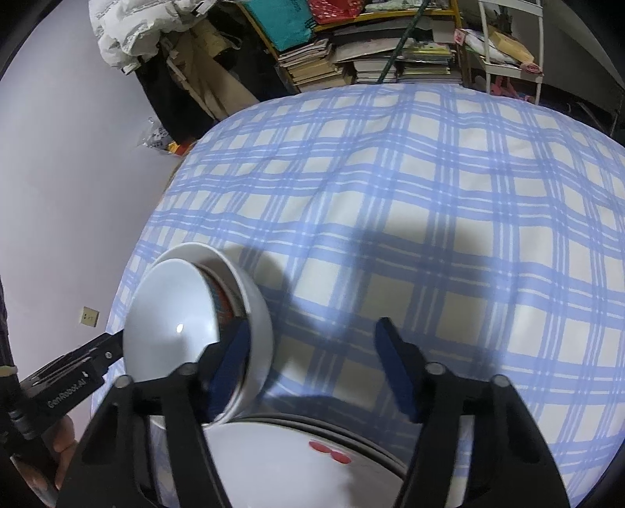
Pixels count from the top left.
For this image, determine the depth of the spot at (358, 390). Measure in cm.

13.3 cm

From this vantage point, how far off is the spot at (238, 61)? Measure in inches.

27.7 in

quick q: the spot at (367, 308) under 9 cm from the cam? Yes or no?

no

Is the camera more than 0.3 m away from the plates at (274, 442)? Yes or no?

no

